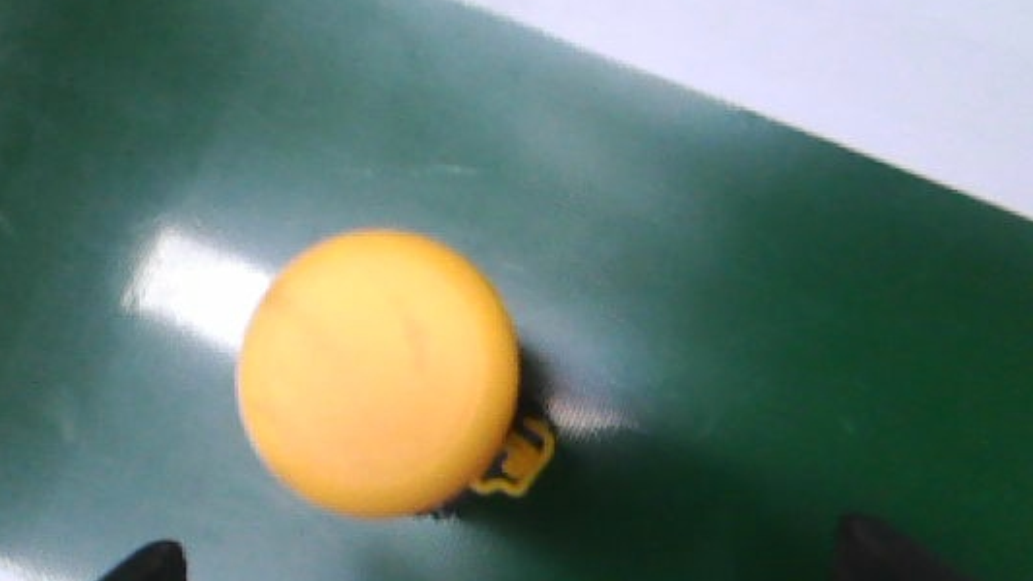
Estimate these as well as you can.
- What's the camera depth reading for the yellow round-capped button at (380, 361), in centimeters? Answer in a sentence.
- The z-distance from the camera to the yellow round-capped button at (380, 361) is 12.4 cm.
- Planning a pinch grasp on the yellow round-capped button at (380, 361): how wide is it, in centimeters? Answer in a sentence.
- The width across the yellow round-capped button at (380, 361) works out to 3.7 cm.
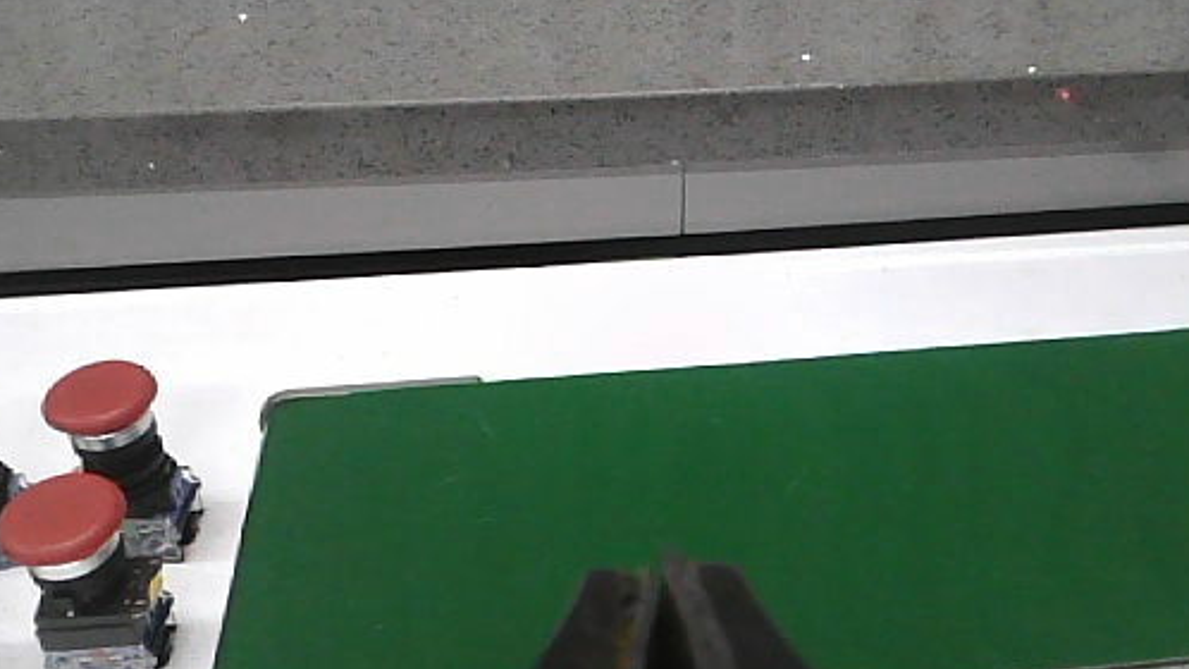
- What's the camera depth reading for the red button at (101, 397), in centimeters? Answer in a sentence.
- The z-distance from the camera to the red button at (101, 397) is 41.6 cm.
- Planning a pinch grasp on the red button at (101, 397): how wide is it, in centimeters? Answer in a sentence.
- The width across the red button at (101, 397) works out to 3.7 cm.
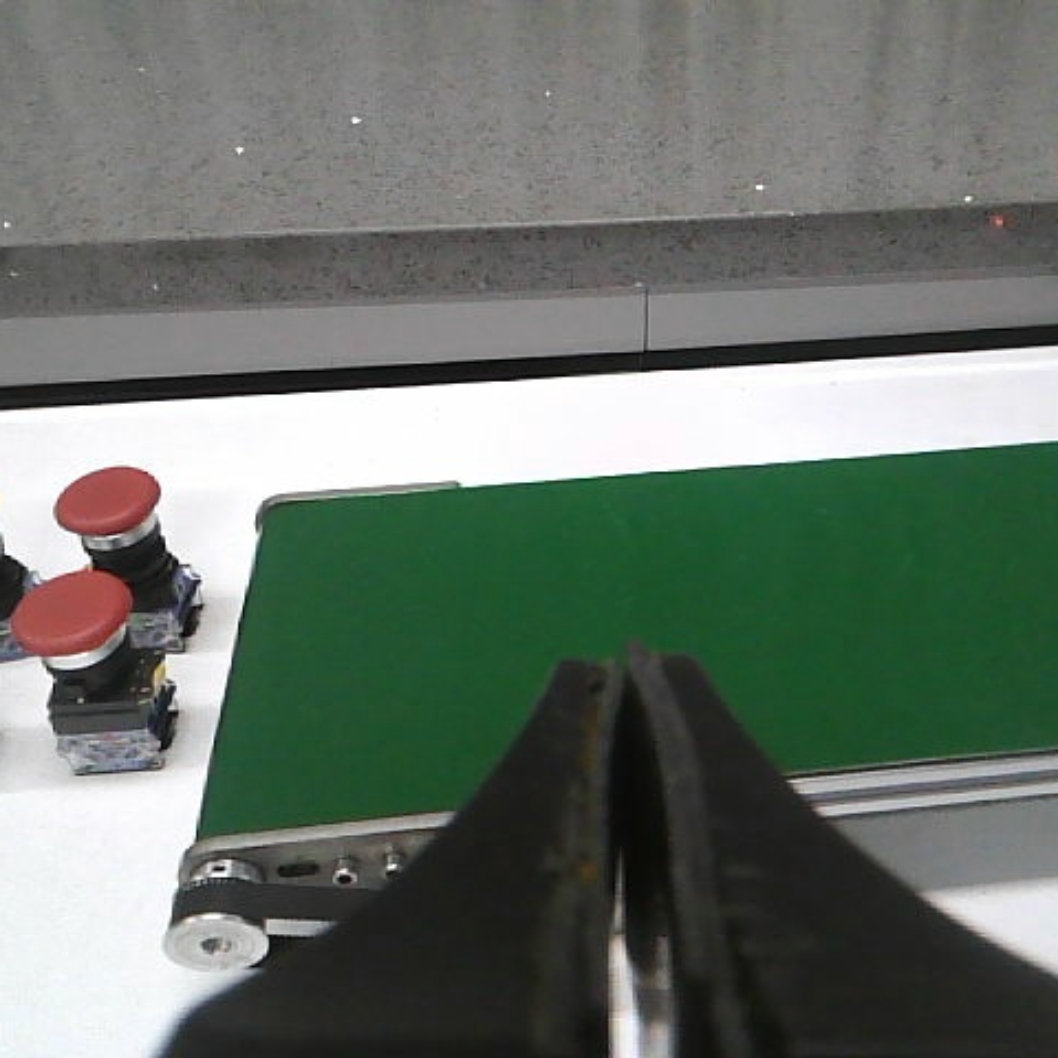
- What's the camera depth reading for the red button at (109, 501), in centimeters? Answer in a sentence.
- The z-distance from the camera to the red button at (109, 501) is 41.6 cm.
